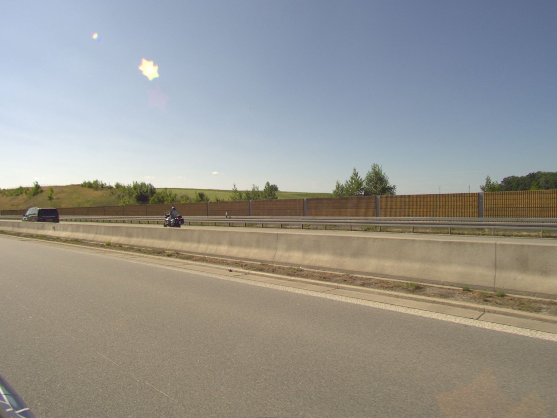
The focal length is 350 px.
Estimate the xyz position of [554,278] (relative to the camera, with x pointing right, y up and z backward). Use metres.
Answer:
(4.30, -1.06, -5.54)

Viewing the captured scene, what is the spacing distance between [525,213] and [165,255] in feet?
58.7

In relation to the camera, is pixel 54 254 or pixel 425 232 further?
pixel 425 232

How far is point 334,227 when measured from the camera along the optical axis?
2559cm

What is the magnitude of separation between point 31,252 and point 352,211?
1867cm

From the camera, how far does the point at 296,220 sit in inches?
1094

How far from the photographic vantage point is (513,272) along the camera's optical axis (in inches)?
233

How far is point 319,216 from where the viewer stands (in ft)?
86.6

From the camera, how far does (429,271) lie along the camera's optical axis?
6642 mm

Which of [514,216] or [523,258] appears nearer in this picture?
[523,258]

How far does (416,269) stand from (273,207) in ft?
74.4

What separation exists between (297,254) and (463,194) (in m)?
15.3

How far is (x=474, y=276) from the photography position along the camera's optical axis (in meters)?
6.19

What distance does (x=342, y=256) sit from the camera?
26.1 feet

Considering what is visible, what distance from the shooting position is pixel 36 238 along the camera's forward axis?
812 inches

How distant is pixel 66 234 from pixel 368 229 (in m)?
18.3

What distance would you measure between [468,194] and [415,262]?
15423 millimetres

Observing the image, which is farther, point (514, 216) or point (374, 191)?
point (374, 191)

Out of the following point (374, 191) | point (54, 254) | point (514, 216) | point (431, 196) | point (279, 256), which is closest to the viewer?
point (279, 256)

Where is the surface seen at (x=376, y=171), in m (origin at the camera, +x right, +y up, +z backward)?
(8.07, 2.96, -28.80)

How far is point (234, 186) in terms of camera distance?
39053 mm

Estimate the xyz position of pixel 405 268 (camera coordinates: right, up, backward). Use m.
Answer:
(2.50, -1.13, -6.92)

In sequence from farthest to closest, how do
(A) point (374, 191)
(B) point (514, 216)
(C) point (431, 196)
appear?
(A) point (374, 191)
(C) point (431, 196)
(B) point (514, 216)
